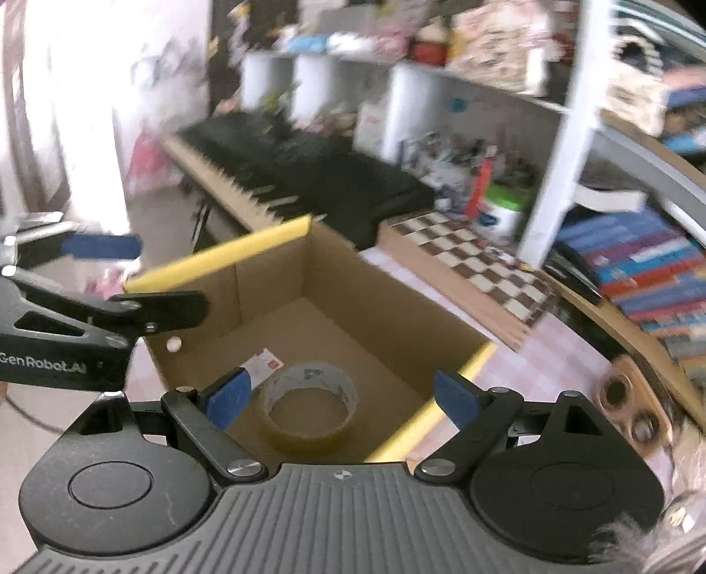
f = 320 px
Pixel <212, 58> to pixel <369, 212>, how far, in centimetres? 211.5
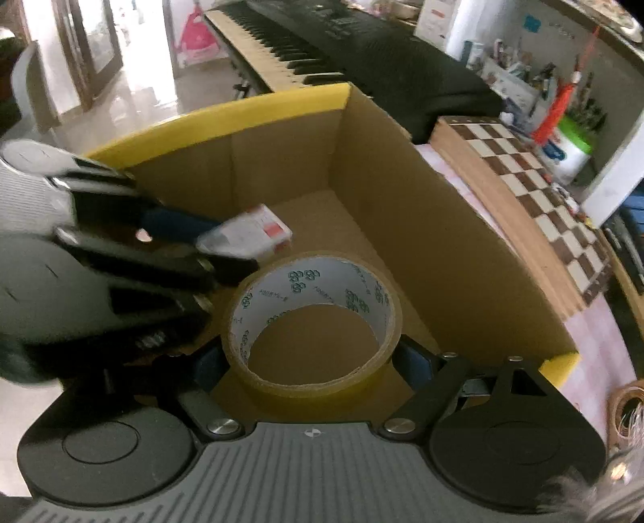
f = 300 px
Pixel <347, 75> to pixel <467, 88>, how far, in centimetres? 19.5
